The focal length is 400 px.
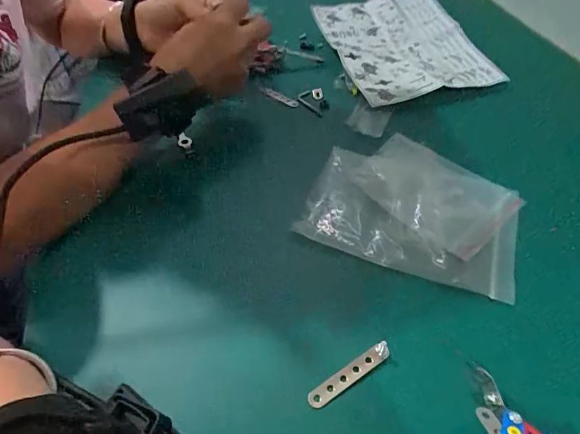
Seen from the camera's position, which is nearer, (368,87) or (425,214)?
(425,214)

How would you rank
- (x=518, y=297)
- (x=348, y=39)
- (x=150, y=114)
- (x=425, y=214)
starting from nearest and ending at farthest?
(x=518, y=297), (x=425, y=214), (x=150, y=114), (x=348, y=39)

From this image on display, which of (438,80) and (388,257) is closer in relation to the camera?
(388,257)

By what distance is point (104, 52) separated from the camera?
1.940 ft

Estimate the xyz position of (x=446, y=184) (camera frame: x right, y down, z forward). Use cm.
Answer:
(13.2, -2.7, 33.6)

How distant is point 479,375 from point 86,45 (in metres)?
0.67

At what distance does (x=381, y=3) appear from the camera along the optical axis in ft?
1.85

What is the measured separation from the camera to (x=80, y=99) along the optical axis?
0.97m

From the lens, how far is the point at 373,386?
0.24 m

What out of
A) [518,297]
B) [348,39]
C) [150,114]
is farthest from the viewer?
[348,39]

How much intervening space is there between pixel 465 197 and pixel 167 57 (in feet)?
1.34

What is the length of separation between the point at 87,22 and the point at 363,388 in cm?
59.4

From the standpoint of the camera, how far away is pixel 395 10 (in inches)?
21.93

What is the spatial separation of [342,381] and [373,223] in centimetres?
12.8

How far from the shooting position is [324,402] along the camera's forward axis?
0.24 metres

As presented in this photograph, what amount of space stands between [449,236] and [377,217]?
0.06m

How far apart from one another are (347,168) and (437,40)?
0.27 metres

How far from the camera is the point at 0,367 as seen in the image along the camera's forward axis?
21.9cm

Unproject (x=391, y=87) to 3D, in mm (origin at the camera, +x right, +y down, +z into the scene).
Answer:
(116, -147, 455)

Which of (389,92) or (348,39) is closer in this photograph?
(389,92)

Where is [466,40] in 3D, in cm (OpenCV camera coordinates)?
(21.8, -21.8, 49.5)

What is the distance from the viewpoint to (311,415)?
0.767ft

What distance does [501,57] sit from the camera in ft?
1.54
